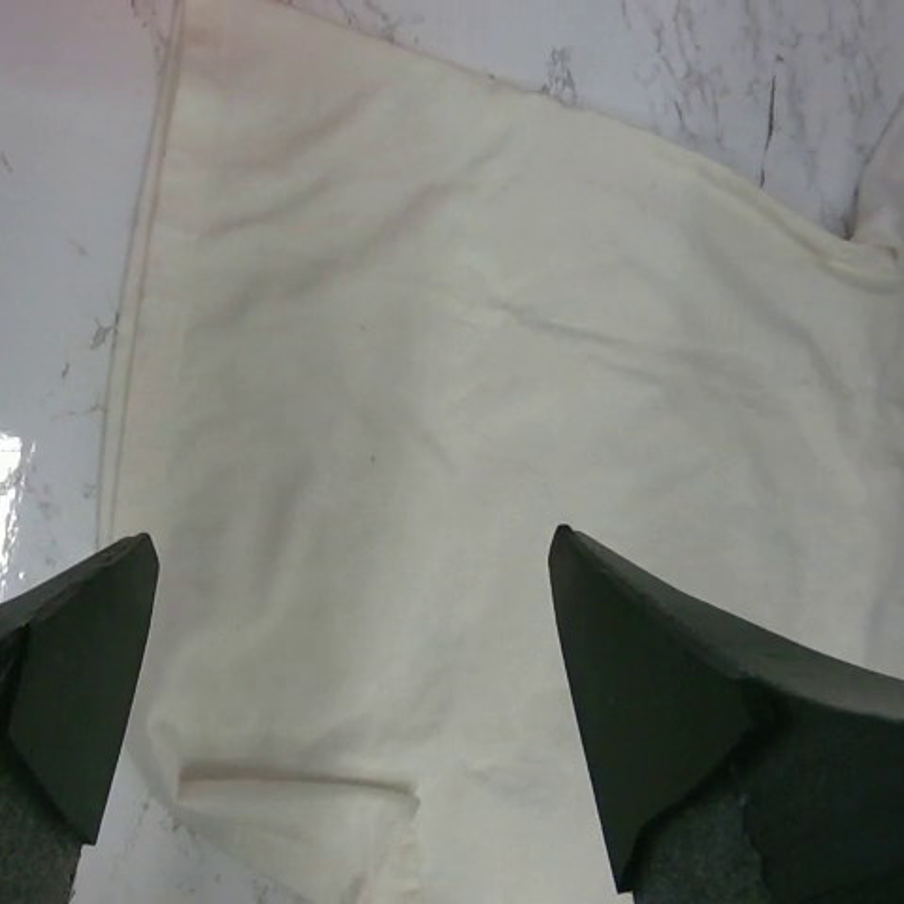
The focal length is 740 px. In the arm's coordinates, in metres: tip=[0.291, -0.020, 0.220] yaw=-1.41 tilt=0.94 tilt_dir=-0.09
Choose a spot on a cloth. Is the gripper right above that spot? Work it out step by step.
Cloth: at (445, 315)
Going straight down, the gripper lands at: (214, 504)
Error right in the image ≈ 0.119 m
Error up in the image ≈ 0.097 m
Image right, in the arm's axes = (cos(yaw), sin(yaw)) = (cos(-1.41), sin(-1.41)) = (0.160, -0.987)
Image up, in the arm's axes = (-sin(yaw), cos(yaw)) = (0.987, 0.160)
Move = error right * image right + error up * image up = 0.119 * (0.160, -0.987) + 0.097 * (0.987, 0.160) = (0.115, -0.102) m
New position = tip + move = (0.291, -0.020) + (0.115, -0.102) = (0.406, -0.122) m
Length of the move = sqrt(0.115^2 + (-0.102)^2) = 0.154 m
Lined up (within 0.02 m)? 0.154 >= 0.02, so no
